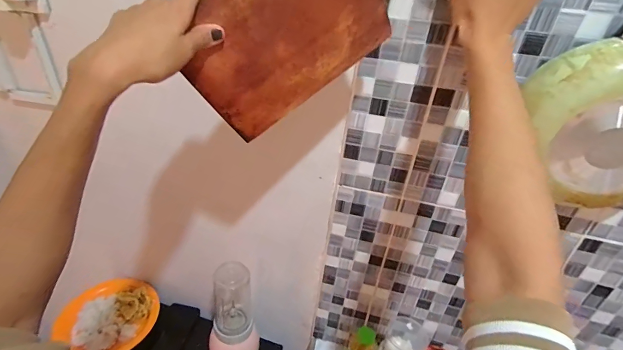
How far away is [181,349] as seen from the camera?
71.2 centimetres

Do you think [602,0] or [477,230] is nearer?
[477,230]

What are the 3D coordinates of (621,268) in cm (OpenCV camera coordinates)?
(44.0, 13.3, 51.8)

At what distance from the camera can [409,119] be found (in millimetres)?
479

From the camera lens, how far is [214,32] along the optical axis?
32.1cm

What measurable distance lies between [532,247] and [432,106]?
0.251 metres

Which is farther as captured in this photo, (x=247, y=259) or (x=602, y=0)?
(x=247, y=259)

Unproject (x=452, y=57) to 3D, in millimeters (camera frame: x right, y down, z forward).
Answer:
(169, -142, 431)

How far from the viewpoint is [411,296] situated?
0.627 m

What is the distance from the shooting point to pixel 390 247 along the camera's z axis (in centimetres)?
59.4

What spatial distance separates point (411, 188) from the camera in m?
0.529

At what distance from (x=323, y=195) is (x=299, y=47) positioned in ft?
0.919

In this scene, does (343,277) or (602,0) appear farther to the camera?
(343,277)

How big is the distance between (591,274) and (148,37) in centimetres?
65.6

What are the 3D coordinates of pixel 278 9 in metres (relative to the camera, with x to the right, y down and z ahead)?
(-0.033, -0.162, 0.336)

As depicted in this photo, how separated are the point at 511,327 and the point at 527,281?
39 millimetres

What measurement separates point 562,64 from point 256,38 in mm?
323

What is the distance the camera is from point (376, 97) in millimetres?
474

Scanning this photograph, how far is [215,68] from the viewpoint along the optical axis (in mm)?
348

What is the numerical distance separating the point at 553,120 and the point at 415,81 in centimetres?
15.5

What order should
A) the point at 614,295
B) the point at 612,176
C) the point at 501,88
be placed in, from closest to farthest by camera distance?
1. the point at 501,88
2. the point at 612,176
3. the point at 614,295

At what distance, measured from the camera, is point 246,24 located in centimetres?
33.4

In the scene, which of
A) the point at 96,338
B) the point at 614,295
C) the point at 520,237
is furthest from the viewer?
the point at 96,338
